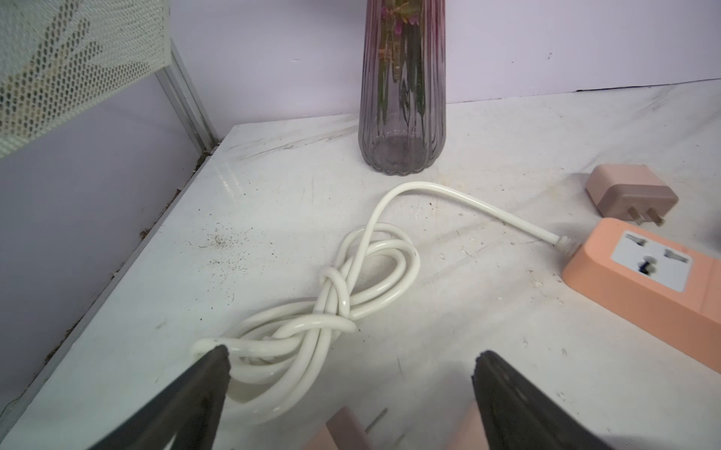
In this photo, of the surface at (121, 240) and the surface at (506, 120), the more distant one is the surface at (506, 120).
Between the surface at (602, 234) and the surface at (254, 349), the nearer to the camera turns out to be the surface at (254, 349).
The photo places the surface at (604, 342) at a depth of 15.9cm.
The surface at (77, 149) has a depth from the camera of 26.5cm.
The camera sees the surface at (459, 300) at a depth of 18.7cm.
